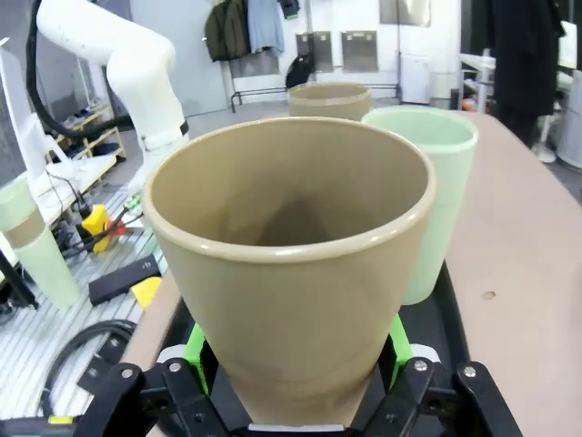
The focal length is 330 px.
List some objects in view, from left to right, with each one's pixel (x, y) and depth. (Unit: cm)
- yellow plastic part: [52, 420], 30.0 cm
- yellow plastic part: [95, 223], 62.4 cm
- yellow plastic part: [145, 291], 52.2 cm
- dark green jacket: [225, 27], 322.9 cm
- light blue shirt: [264, 16], 321.5 cm
- black backpack: [303, 66], 349.8 cm
- white cabinet: [416, 71], 333.5 cm
- light green cup: [449, 139], 23.3 cm
- black coat: [524, 35], 128.9 cm

